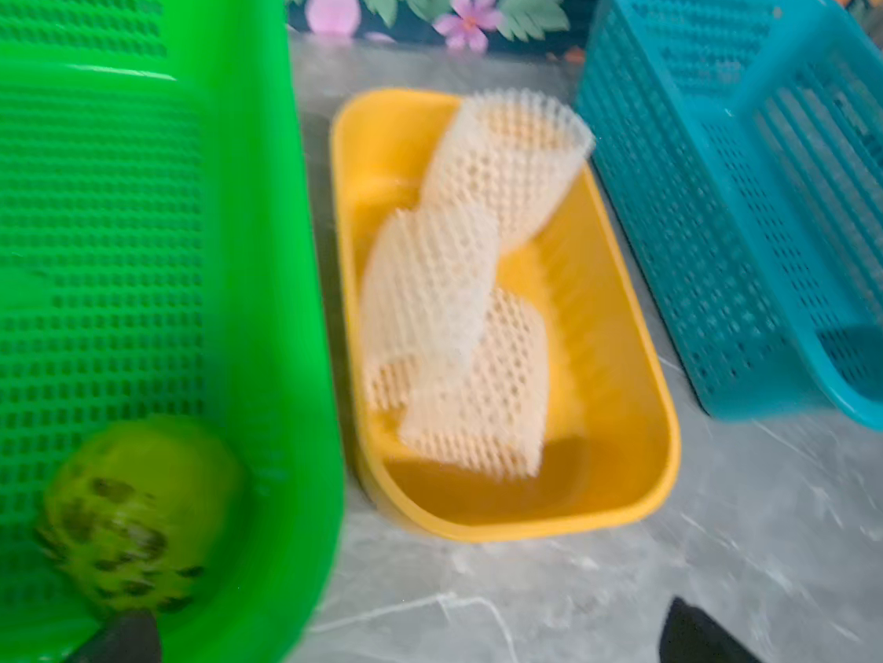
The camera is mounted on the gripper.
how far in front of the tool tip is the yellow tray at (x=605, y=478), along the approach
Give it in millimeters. about 159 mm
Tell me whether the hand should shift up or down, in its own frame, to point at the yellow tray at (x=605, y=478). down
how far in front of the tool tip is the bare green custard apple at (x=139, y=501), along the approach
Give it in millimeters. about 69 mm
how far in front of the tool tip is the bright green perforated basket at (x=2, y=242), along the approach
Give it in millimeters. about 203 mm
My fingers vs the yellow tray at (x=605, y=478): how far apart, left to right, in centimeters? right: 10.0 cm
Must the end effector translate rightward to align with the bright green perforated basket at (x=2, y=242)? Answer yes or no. no
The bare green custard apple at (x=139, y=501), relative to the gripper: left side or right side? left
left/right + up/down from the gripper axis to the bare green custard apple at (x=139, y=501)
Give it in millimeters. left: 92 mm, then down: 35 mm
